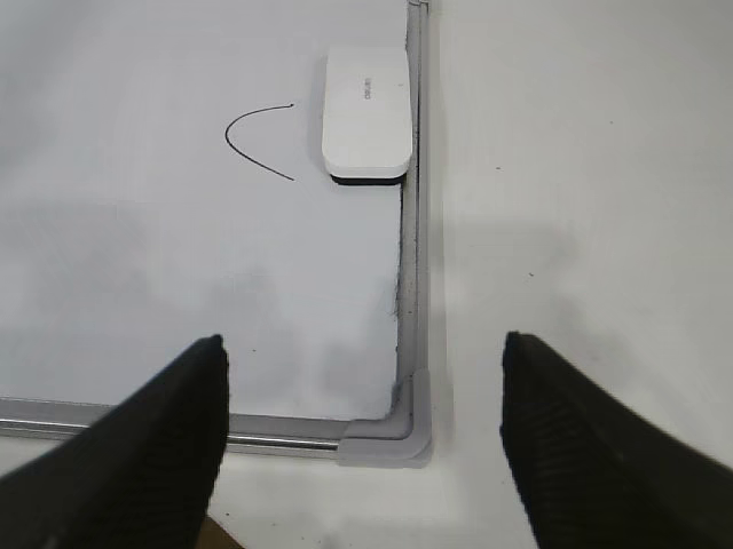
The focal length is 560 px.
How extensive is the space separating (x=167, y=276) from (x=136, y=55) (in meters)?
0.23

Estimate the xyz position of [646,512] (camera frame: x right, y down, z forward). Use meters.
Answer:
(0.032, 0.030, 0.065)

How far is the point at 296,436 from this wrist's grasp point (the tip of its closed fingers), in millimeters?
197

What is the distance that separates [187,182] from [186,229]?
0.136 feet

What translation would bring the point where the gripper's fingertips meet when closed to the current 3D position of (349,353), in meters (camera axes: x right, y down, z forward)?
(-0.010, 0.033, 0.207)

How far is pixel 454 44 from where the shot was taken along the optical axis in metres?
0.51

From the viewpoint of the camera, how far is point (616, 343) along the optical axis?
1.146ft

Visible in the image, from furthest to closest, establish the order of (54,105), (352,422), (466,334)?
(54,105), (466,334), (352,422)

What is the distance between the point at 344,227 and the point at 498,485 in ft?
0.60

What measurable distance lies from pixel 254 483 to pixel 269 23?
15.28 inches

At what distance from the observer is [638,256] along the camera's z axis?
0.39 meters

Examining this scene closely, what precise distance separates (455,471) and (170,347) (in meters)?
0.17

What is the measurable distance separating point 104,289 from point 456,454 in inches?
9.06

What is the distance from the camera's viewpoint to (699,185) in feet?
1.40

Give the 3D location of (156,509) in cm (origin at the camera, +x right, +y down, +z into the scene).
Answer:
(-3.1, 3.7, 8.2)

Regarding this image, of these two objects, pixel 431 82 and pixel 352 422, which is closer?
pixel 352 422

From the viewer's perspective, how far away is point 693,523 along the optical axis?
0.197 ft

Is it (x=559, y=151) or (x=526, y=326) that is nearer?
(x=526, y=326)

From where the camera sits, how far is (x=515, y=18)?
54.2 cm

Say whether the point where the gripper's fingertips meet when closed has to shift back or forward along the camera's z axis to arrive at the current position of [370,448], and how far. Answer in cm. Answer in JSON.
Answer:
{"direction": "forward", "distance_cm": 17.0}

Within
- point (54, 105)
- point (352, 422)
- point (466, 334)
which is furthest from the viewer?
point (54, 105)

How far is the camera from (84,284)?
13.68 inches

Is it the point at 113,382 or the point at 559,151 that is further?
the point at 559,151

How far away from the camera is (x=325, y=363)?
325 millimetres

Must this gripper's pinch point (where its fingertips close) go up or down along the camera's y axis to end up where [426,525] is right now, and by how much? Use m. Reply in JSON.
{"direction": "down", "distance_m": 0.113}

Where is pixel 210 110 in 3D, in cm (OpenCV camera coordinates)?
(-12.3, -11.2, 43.8)

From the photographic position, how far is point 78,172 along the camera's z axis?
39.9cm
